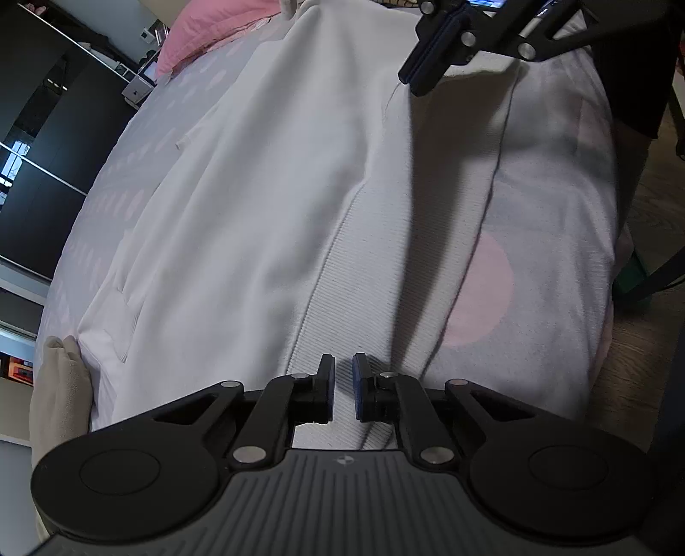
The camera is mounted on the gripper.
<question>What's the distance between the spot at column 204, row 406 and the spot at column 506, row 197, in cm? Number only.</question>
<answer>17.7</answer>
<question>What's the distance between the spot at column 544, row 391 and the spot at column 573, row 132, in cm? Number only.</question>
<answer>15.9</answer>
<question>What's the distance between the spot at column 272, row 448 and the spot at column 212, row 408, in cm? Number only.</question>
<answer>2.6</answer>
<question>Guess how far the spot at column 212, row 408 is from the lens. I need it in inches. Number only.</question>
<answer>3.1</answer>
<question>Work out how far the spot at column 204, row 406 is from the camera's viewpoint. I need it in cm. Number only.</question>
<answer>8.5</answer>
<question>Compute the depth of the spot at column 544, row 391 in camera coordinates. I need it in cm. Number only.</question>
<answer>12.0</answer>
